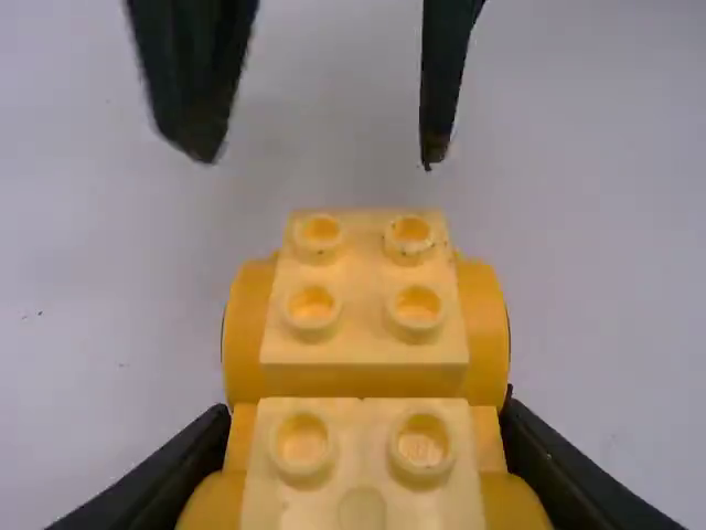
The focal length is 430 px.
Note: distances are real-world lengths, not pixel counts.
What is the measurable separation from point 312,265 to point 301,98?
0.457 ft

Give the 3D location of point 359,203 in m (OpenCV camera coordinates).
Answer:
(-0.001, -0.023, 0.151)

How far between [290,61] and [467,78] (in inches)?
3.45

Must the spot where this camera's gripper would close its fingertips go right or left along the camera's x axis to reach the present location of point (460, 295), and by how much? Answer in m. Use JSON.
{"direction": "right", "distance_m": 0.018}

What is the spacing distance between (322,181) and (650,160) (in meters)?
0.124

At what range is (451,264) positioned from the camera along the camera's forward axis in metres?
0.079

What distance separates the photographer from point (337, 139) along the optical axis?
175mm

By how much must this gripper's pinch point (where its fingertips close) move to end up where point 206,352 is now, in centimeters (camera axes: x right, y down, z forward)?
(-4.3, -1.2, 2.2)

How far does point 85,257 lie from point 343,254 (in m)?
0.104

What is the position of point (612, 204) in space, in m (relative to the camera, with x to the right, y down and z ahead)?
(0.087, -0.022, 0.148)

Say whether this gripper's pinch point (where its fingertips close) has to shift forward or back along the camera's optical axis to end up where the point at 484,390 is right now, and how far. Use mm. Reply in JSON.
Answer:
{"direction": "back", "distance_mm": 18}

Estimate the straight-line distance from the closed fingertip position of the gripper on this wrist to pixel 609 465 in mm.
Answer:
57

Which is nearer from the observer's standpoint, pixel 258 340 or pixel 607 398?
pixel 258 340

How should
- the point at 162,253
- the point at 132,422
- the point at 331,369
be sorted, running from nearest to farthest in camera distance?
the point at 331,369, the point at 132,422, the point at 162,253

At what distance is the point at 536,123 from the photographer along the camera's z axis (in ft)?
0.586

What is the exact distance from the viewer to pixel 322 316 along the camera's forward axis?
0.072 meters

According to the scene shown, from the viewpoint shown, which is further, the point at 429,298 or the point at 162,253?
the point at 162,253

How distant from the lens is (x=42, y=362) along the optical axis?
0.116 meters

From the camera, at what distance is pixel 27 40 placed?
23.7cm

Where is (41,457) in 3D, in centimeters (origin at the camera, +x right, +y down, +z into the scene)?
(-7.6, 4.5, 10.1)

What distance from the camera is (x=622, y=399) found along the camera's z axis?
10.6 cm

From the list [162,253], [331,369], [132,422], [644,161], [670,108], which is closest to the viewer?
[331,369]

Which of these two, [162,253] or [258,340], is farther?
[162,253]

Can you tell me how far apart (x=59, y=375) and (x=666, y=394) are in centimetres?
15.7

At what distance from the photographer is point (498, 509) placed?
0.199 ft

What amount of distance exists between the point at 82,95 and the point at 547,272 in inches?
8.55

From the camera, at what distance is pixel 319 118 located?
18.4 cm
